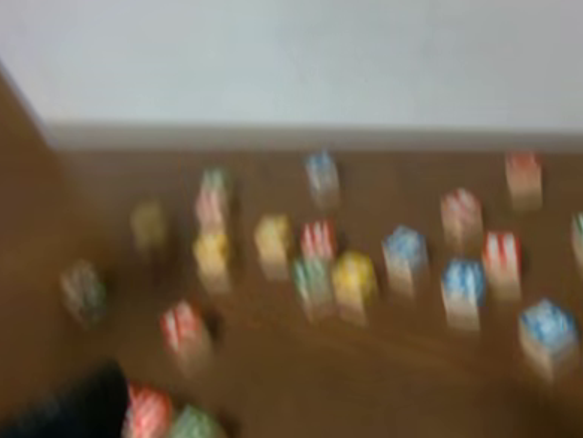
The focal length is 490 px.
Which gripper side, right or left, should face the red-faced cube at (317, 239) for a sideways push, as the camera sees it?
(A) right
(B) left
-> B
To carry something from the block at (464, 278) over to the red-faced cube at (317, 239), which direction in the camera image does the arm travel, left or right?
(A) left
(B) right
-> A
